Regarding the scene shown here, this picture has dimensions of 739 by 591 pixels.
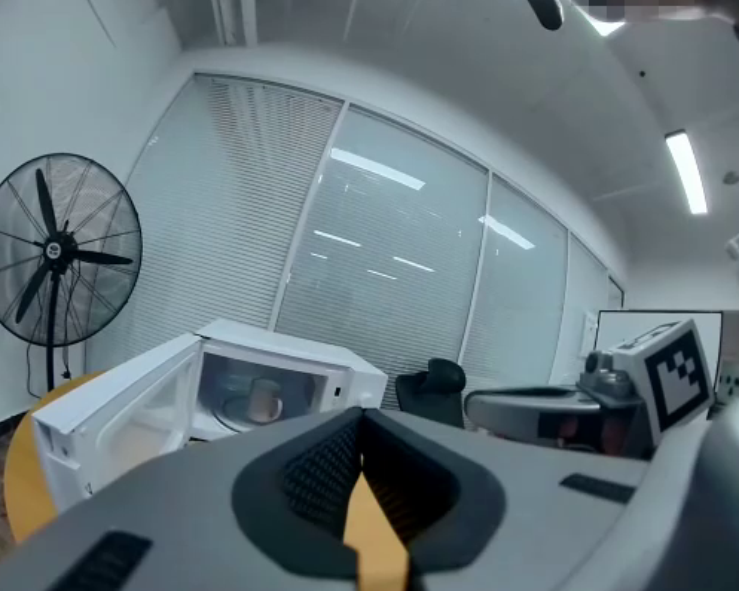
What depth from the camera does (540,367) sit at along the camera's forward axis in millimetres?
1546

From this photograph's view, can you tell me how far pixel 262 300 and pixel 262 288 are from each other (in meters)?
0.06

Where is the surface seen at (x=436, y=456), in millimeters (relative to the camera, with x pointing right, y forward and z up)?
(21, 60, -50)

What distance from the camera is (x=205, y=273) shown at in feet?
3.10

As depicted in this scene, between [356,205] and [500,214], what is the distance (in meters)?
1.07

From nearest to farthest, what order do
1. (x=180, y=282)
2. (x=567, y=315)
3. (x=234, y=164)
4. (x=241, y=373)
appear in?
(x=241, y=373) < (x=180, y=282) < (x=234, y=164) < (x=567, y=315)

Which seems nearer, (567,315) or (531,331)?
(531,331)

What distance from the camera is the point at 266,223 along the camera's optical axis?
1.04 m

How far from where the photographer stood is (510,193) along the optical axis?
1521 mm

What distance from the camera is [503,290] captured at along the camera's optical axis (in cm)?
143.4

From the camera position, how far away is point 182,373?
1.012 feet

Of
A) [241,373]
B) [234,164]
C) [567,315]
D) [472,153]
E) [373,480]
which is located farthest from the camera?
[567,315]

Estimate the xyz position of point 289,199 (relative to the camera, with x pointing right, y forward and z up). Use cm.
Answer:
(-41.2, 107.4, 50.1)

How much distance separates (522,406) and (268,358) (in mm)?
450

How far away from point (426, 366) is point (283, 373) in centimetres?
84.6

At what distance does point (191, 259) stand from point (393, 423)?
1.24m

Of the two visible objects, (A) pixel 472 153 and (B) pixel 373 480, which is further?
(A) pixel 472 153

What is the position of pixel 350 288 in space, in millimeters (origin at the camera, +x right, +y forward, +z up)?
(-99, 1142, 35)

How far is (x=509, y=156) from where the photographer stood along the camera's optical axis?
154.9 centimetres

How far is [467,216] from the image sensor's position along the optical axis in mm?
1377

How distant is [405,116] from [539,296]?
165.2 centimetres

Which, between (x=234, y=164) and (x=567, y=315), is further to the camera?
(x=567, y=315)

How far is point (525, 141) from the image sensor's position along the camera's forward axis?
1.64 metres
